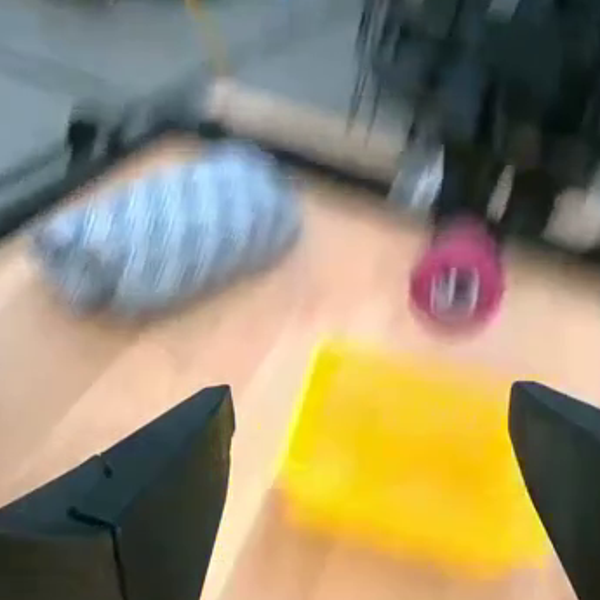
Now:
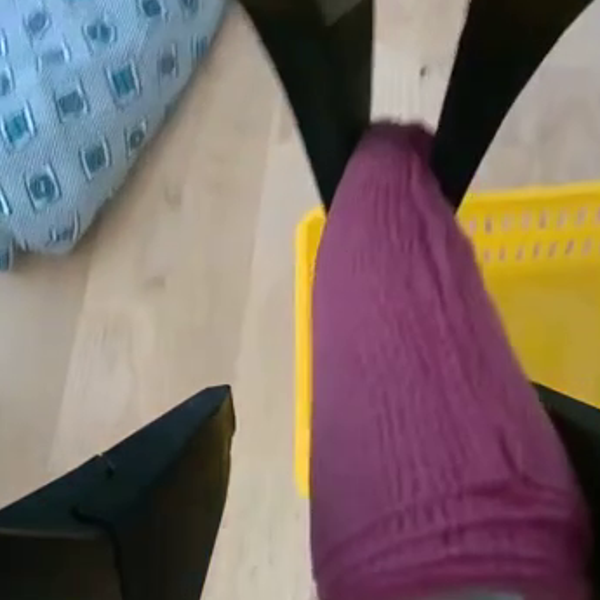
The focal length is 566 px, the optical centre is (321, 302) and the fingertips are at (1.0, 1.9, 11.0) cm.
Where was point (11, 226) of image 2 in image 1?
[120, 279]
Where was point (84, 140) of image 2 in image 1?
[190, 257]
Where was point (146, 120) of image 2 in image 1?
[220, 277]
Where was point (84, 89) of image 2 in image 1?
[206, 229]
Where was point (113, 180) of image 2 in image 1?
[188, 293]
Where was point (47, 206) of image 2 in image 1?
[149, 280]
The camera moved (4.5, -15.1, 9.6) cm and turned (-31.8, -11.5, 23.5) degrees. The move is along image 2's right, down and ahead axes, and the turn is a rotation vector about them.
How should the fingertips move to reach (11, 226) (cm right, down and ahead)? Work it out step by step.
Same point in image 1: (120, 279)
Lens distortion: small
Without the rotation = (120, 279) rotated by (31.8, 11.5, -23.5) degrees = (159, 16)
Shift in y = 16 - 226 = -210 px
Pixels from centre = 16 - 302 = -286 px
Depth = (focal length × move down - pixels from centre × move ahead) / shift = (566 × (-15.1) - (-286) × 9.6) / (-210) = (-8546.6 - (-2745.6)) / (-210) = -5801 / (-210) = 27.6 cm
Right of the camera ≈ -15.3 cm
Down from the camera ≈ -3.7 cm
Offset = (right, down, depth) - fingertips = (-15.3, -3.7, 27.6) - (1.0, 1.9, 11.0) = (-16.3, -5.6, 16.6) cm
Between the fingers? no
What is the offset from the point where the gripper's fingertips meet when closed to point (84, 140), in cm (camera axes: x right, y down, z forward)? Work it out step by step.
Same point in image 1: (190, 257)
Lens distortion: small
Without the rotation = (190, 257) rotated by (31.8, 11.5, -23.5) degrees = (211, -48)
Shift in y = -48 - 140 = -188 px
Pixels from centre = -48 - 302 = -350 px
Depth = (focal length × move down - pixels from centre × move ahead) / shift = (566 × (-15.1) - (-350) × 9.6) / (-188) = (-8546.6 - (-3360)) / (-188) = -5186.6 / (-188) = 27.6 cm
Right of the camera = (x - centre x) × depth / focal length = (84 - 321) × 27.6 / 566 = -11.6 cm
Down from the camera = (y - centre y) × depth / focal length = (140 - 302) × 27.6 / 566 = -7.9 cm
Offset = (right, down, depth) - fingertips = (-11.6, -7.9, 27.6) - (1.0, 1.9, 11.0) = (-12.6, -9.8, 16.6) cm
Between the fingers? no
